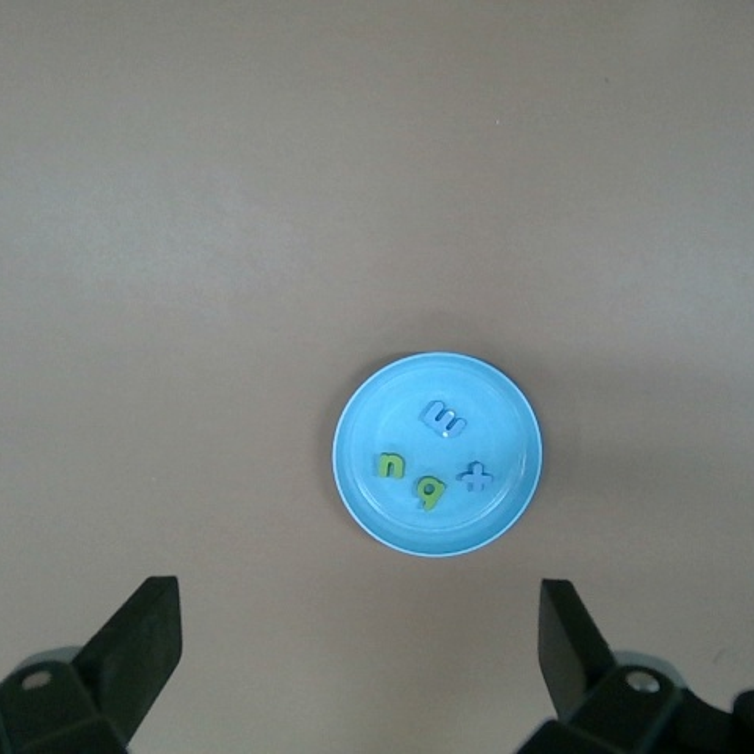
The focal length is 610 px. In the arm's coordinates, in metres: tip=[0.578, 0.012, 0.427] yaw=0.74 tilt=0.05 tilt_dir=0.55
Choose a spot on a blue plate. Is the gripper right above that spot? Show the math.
Blue plate: at (440, 440)
Going straight down, the gripper lands at: (367, 406)
Offset right in the image ≈ 0.071 m
Offset up in the image ≈ -0.036 m
Image right, in the arm's axes = (cos(yaw), sin(yaw)) = (cos(0.74), sin(0.74)) = (0.738, 0.674)
Image up, in the arm's axes = (-sin(yaw), cos(yaw)) = (-0.674, 0.738)
Move = offset right × image right + offset up × image up = 0.071 × (0.738, 0.674) + (-0.036) × (-0.674, 0.738) = (0.077, 0.021) m
Target = tip + move = (0.578, 0.012) + (0.077, 0.021) = (0.655, 0.033) m
Length of the move = √(0.077² + 0.021²) = 0.080 m
Lined up (within 0.02 m)? 0.080 ≥ 0.02, so no
